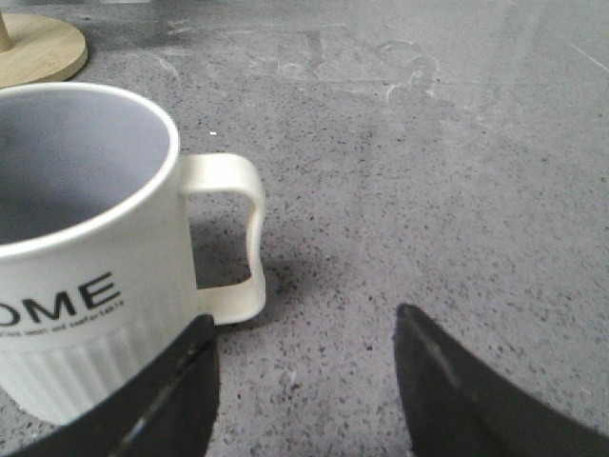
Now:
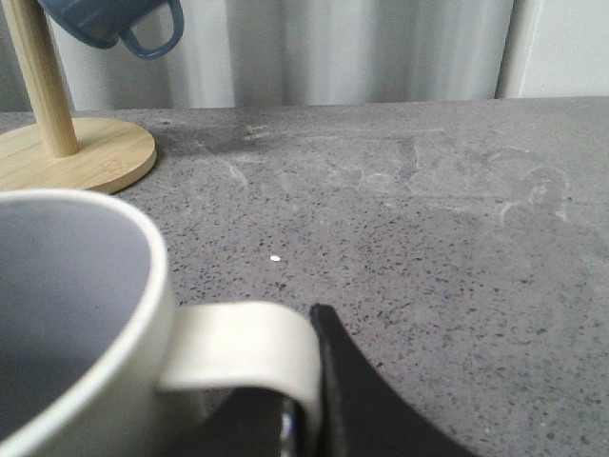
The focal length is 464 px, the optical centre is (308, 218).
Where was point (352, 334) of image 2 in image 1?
[278, 180]
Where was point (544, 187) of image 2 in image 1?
[421, 71]
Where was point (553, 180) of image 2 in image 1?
[428, 66]
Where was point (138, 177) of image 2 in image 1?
[76, 70]
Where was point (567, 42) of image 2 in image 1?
out of view
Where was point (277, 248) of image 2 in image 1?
[213, 125]
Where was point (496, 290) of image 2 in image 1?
[379, 147]
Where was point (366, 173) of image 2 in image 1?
[282, 64]
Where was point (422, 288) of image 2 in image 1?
[328, 148]
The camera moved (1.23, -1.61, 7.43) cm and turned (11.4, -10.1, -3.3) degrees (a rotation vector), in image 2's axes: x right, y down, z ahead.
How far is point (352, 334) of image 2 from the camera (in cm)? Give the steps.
Match in image 1: (278, 180)
Lens distortion: small
Without the rotation = (278, 180) rotated by (-11.4, 10.1, 3.3) degrees = (360, 274)
Disparity in y = 274 - 334 = -60 px
Pixels from centre = 274 - 218 = 56 px
Depth = (focal length * move down - pixels from centre * move ahead) / disparity = (464 * (-1.61) - 56 * 7.43) / (-60) = (-747.04 - 416.08) / (-60) = -1163.12 / (-60) = 19.4 cm
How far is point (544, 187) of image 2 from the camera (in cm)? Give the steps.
Match in image 1: (421, 71)
Lens distortion: small
Without the rotation = (421, 71) rotated by (-11.4, 10.1, 3.3) degrees = (512, 171)
Disparity in x = 512 - 544 = -32 px
Pixels from centre = 512 - 308 = 204 px
Depth = (focal length * move right - pixels from centre * move ahead) / disparity = (464 * 1.23 - 204 * 7.43) / (-32) = (570.72 - 1515.72) / (-32) = -945 / (-32) = 29.5 cm
